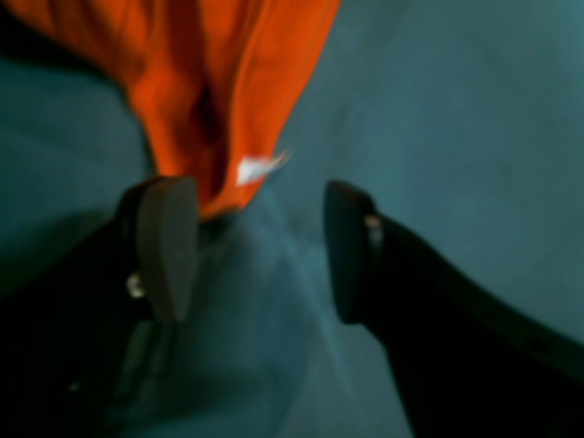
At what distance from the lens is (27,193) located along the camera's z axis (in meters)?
0.158

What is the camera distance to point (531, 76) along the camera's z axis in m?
0.161

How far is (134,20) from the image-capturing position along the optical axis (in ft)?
0.454

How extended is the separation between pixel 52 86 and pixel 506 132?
224 millimetres

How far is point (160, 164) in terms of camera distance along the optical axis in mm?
154

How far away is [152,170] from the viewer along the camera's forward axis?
15.8cm

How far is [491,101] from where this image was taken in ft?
0.525

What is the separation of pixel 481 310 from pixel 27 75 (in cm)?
22.4

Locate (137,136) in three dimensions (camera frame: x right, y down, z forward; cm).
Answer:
(-7.7, -4.1, 16.0)

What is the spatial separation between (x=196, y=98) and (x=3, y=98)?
110mm

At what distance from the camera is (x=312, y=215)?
0.155 m

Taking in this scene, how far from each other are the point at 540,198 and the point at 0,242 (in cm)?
25.7

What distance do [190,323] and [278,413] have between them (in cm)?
5.6

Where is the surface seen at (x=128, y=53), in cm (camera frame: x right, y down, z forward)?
(-7.5, -7.6, 14.6)

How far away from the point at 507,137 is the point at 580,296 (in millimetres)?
73

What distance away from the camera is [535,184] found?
6.14 inches

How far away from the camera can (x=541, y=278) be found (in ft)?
0.499

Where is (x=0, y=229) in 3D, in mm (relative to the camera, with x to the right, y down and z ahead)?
(-150, 6, 156)
